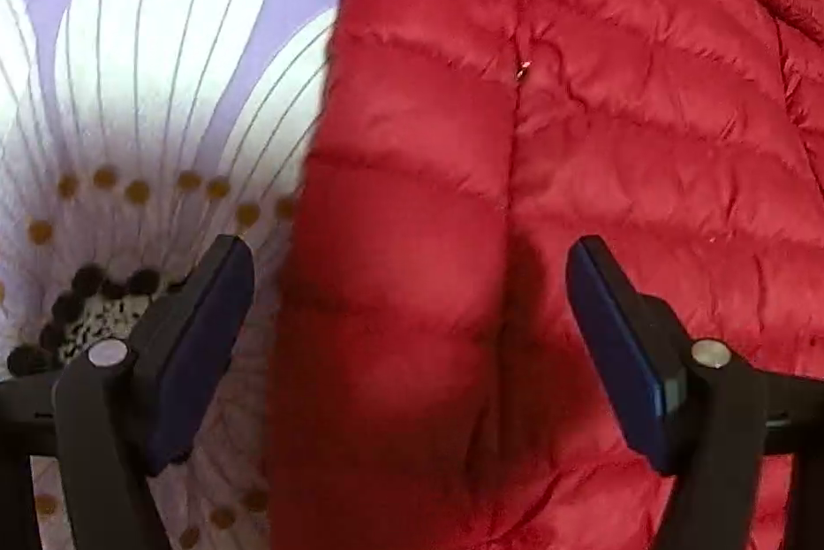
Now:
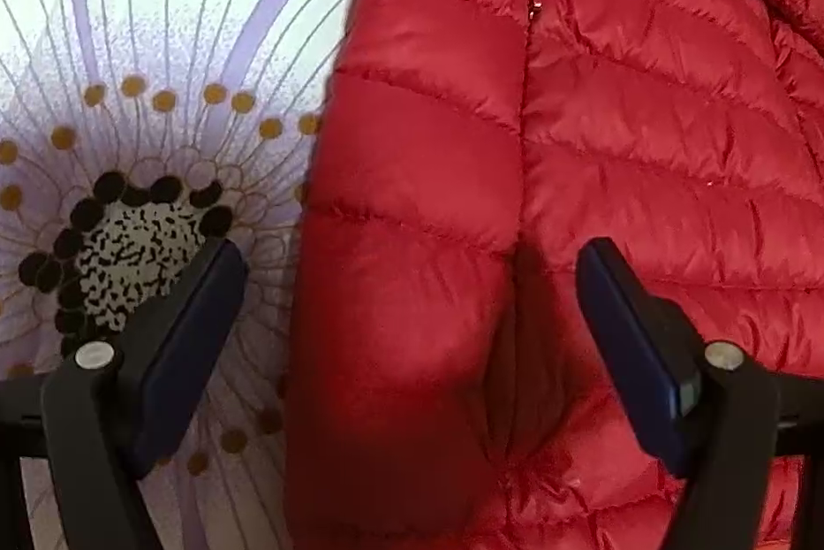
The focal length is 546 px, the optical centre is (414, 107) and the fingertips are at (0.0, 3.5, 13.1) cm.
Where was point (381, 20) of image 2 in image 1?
[356, 98]
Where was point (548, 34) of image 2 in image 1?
[537, 94]
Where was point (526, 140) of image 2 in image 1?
[513, 214]
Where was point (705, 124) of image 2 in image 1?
[708, 176]
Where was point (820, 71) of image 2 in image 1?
out of view
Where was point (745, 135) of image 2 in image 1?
[750, 183]
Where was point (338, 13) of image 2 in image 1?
[313, 88]
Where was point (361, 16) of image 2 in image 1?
[335, 94]
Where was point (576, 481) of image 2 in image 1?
out of view
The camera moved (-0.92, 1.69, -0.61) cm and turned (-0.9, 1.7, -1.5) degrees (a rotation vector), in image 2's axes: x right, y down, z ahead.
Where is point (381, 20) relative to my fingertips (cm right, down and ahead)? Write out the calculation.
In image 1: (356, 98)
Lens distortion: small
With the camera's turn undone = (356, 98) rotated by (0.9, -1.7, 1.5) degrees = (340, 88)
Disparity in y = 88 − 20 = 68 px
Pixels from centre = 88 − 107 = -19 px
Depth = (focal length × move down − pixels from centre × move ahead) / disparity = (546 × 1.69 − (-19) × (-0.61)) / 68 = (922.74 − 11.59) / 68 = 911.15 / 68 = 13.4 cm
Right of the camera = (x − centre x) × depth / focal length = (381 − 414) × 13.4 / 546 = -0.8 cm
Down from the camera = (y − centre y) × depth / focal length = (20 − 107) × 13.4 / 546 = -2.1 cm
Offset = (right, down, depth) − fingertips = (-0.8, -2.1, 13.4) − (0.0, 3.5, 13.1) = (-0.8, -5.6, 0.3) cm
Between the fingers? no
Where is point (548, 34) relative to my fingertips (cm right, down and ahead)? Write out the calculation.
In image 1: (537, 94)
Lens distortion: small
With the camera's turn undone = (537, 94) rotated by (0.9, -1.7, 1.5) degrees = (521, 89)
Disparity in y = 89 − 34 = 55 px
Pixels from centre = 89 − 107 = -18 px
Depth = (focal length × move down − pixels from centre × move ahead) / disparity = (546 × 1.69 − (-18) × (-0.61)) / 55 = (922.74 − 10.98) / 55 = 911.76 / 55 = 16.6 cm
Right of the camera = (x − centre x) × depth / focal length = (548 − 414) × 16.6 / 546 = 4.1 cm
Down from the camera = (y − centre y) × depth / focal length = (34 − 107) × 16.6 / 546 = -2.2 cm
Offset = (right, down, depth) − fingertips = (4.1, -2.2, 16.6) − (0.0, 3.5, 13.1) = (4.1, -5.7, 3.5) cm
Between the fingers? no
